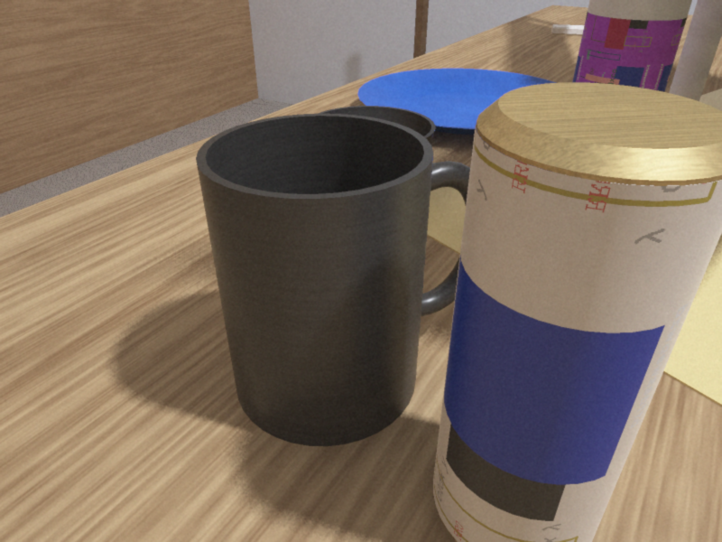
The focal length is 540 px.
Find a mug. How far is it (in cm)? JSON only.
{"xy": [323, 267], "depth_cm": 15.9}
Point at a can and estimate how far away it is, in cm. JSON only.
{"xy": [569, 299], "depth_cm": 10.5}
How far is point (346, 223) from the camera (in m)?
0.152
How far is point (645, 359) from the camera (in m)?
0.114
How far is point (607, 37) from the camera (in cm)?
34.1
